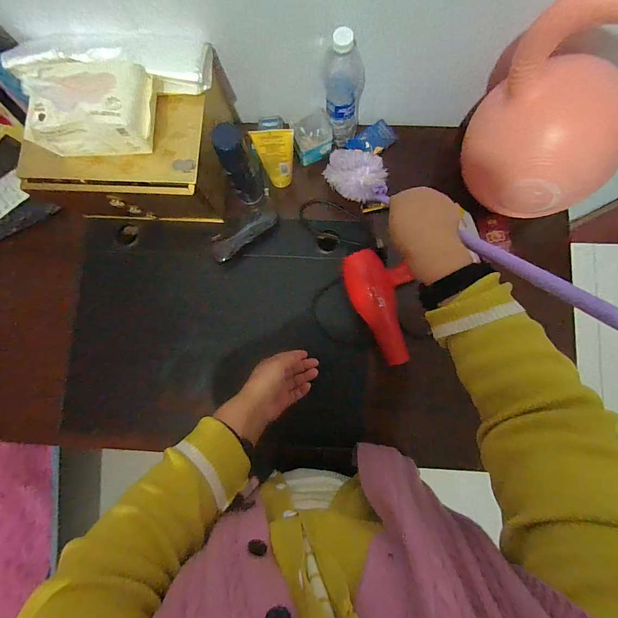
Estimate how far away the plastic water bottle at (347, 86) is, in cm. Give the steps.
Edges: (343, 26), (342, 146)
Physical size ~ 21.6 cm
Apparent size = sqrt((343 - 342)**2 + (146 - 26)**2) = 120 px
Focal length ~ 330 px
Depth = focal length * physical size / apparent size = 330 * 21.6 / 120 = 59.4 cm
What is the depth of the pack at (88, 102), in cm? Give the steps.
Edges: (28, 107), (156, 107)
Physical size ~ 19.8 cm
Apparent size = 156 - 28 = 128 px
Depth = focal length * physical size / apparent size = 330 * 19.8 / 128 = 51.0 cm
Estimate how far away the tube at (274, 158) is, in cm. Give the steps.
Edges: (275, 129), (276, 187)
Physical size ~ 11.1 cm
Apparent size = sqrt((276 - 275)**2 + (187 - 129)**2) = 58 px
Depth = focal length * physical size / apparent size = 330 * 11.1 / 58 = 63.2 cm
